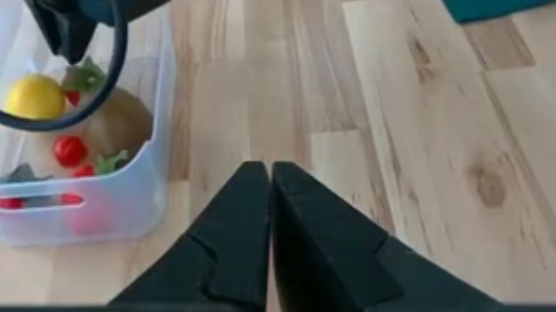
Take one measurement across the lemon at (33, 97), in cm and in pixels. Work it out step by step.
Physical size ~ 4.0 cm
Edge pixels: (6, 97), (64, 97)
Apparent size = 64 - 6 = 58 px
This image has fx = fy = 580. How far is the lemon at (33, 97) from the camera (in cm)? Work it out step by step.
Depth = focal length * physical size / apparent size = 580 * 4.0 / 58 = 40.0 cm
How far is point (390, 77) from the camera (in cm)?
45.1
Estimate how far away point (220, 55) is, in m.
0.497
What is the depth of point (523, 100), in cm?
41.6
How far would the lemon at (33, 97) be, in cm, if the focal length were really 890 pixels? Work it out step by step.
Depth = focal length * physical size / apparent size = 890 * 4.0 / 58 = 61.4 cm
